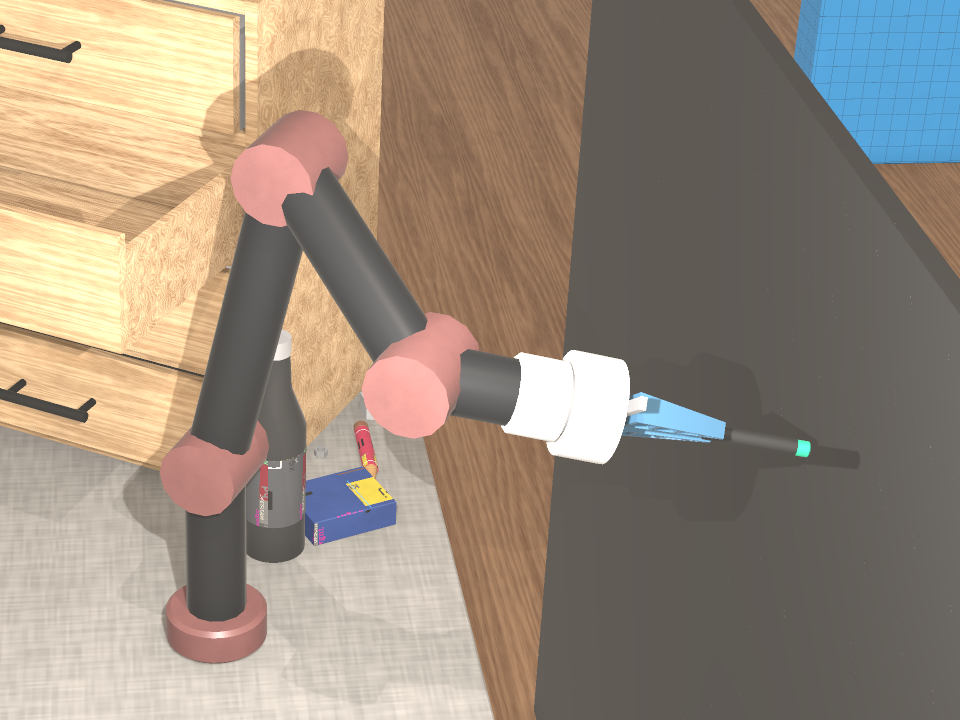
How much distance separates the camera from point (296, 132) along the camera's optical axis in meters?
1.66

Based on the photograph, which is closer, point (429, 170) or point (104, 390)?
point (104, 390)

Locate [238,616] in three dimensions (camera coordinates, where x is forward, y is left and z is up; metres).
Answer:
(1.904, 0.216, -0.229)

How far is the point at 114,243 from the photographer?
1783mm

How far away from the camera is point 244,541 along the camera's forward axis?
1879 mm

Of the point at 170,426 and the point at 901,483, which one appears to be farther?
the point at 170,426

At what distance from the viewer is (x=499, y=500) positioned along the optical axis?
3.80 metres

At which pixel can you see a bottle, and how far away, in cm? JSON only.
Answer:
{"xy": [280, 471], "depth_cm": 198.9}

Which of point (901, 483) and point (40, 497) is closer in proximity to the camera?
point (901, 483)

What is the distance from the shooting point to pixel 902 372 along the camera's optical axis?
1670 millimetres

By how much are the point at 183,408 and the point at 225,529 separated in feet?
0.92

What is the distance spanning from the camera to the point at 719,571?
221.4 centimetres

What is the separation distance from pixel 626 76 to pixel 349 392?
0.55 meters

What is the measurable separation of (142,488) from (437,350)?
648mm

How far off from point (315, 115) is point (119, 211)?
44.3 centimetres

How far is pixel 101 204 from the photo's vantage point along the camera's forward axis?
6.839 ft

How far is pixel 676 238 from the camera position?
7.693 ft

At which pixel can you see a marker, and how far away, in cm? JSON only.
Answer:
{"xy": [365, 447], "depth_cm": 219.9}

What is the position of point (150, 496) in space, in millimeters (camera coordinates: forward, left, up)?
(2127, 329, -136)
